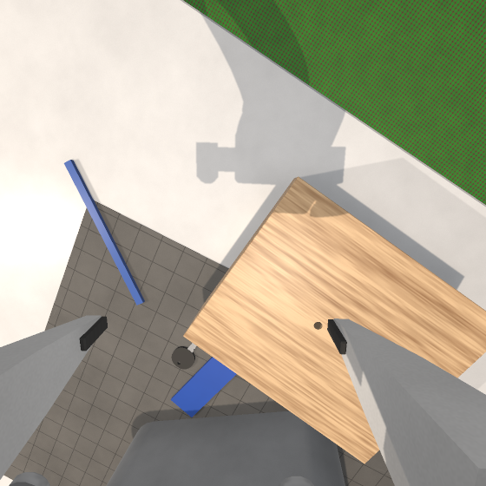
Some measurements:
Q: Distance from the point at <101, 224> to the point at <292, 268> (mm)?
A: 211
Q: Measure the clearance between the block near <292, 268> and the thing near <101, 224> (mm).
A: 68
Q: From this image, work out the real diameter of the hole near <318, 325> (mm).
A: 7
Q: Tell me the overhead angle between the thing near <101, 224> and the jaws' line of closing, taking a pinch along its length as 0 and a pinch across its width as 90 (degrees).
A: 65
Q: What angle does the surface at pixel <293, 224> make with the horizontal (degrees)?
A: 0
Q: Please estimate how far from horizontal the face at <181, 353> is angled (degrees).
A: 1
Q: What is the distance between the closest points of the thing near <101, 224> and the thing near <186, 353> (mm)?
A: 65
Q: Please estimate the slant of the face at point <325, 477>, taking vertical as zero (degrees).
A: 0
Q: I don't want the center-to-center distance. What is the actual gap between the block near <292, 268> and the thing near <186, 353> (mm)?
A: 38
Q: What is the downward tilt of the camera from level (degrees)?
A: 76
